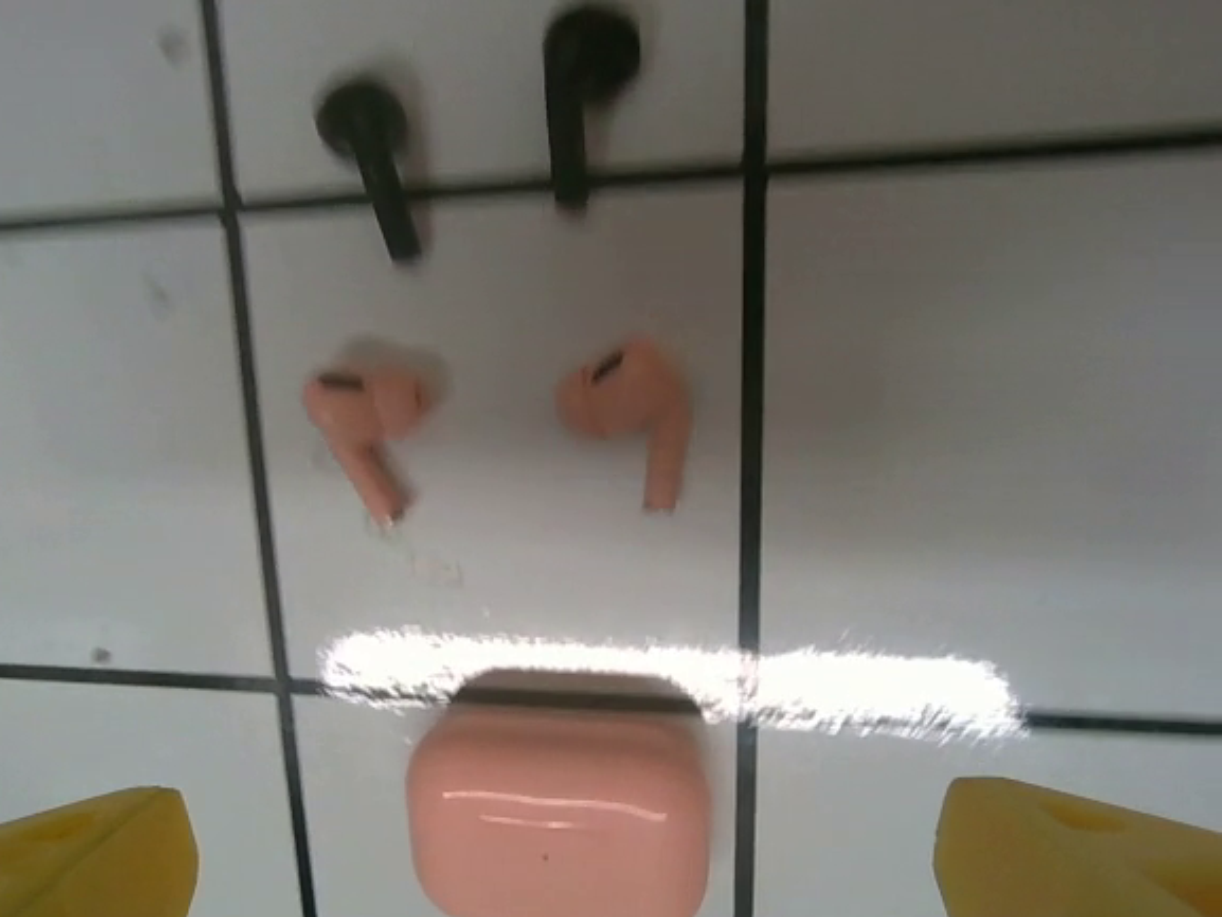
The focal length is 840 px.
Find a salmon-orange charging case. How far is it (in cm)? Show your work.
Position in the image: (555, 822)
Edges: (408, 813), (710, 835)
Apparent size = √((710 − 408)² + (835 − 813)²) = 303 px
Actual size ≈ 5.9 cm
Distance from the camera = focal length × actual size ÷ apparent size = 840 × 5.9 ÷ 303 = 16.4 cm
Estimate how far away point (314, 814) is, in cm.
19.0
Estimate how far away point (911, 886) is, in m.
0.166
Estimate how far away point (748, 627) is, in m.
0.161
